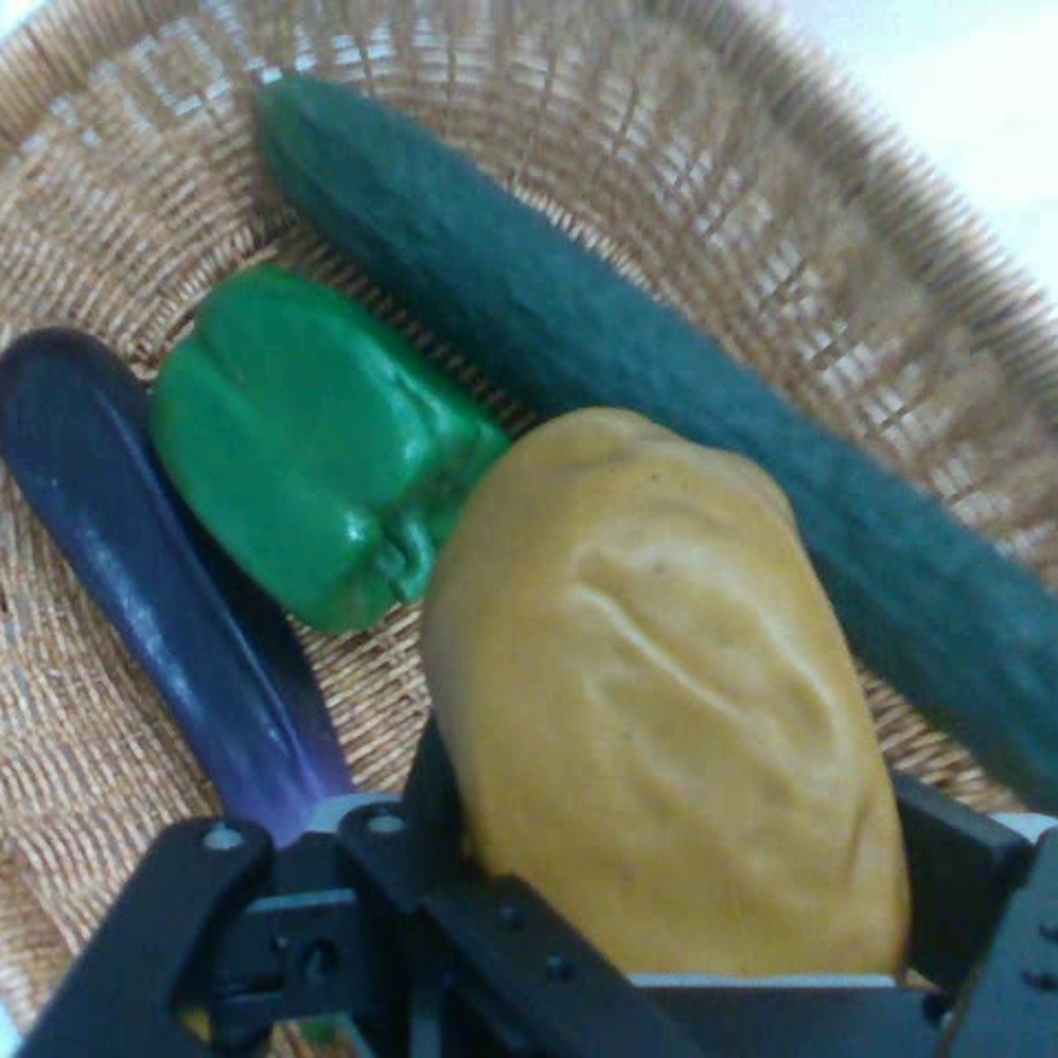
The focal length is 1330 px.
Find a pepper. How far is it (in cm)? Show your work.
Position in the image: (314, 441)
Endpoints: (224, 548), (404, 342)
Size in the image = √((404 - 224)² + (548 - 342)²) = 274 px
Actual size ≈ 6.5 cm
Depth = focal length · actual size / size in the image = 1330 · 6.5 / 274 = 31.6 cm
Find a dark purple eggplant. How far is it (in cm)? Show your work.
Position in the image: (65, 406)
Endpoints: (108, 618), (218, 550)
Size in the image = √((218 - 108)² + (618 - 550)²) = 129 px
Actual size ≈ 3.2 cm
Depth = focal length · actual size / size in the image = 1330 · 3.2 / 129 = 33.0 cm
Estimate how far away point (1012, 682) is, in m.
0.262
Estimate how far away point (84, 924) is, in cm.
32.3
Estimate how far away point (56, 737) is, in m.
0.348
